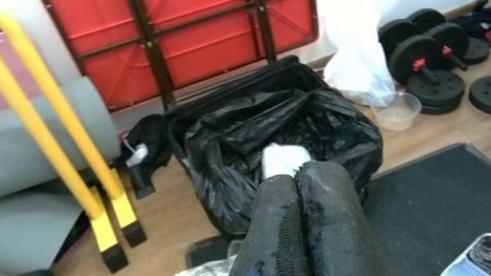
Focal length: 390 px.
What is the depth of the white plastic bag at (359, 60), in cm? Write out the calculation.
Actual size ≈ 32.1 cm
Endpoints: (359, 13), (359, 103)
Size in the image = 103 − 13 = 90 px
Distance from the camera = focal length × actual size / size in the image = 390 × 32.1 / 90 = 139.1 cm
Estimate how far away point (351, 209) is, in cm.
7.5
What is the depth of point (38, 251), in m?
0.932
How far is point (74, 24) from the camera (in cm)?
104.5
